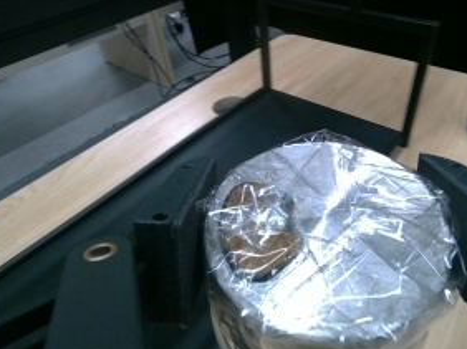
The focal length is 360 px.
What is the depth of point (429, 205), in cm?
8.2
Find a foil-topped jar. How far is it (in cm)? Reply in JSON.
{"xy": [330, 237], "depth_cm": 7.6}
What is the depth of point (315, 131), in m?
0.462
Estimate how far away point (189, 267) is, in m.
0.075
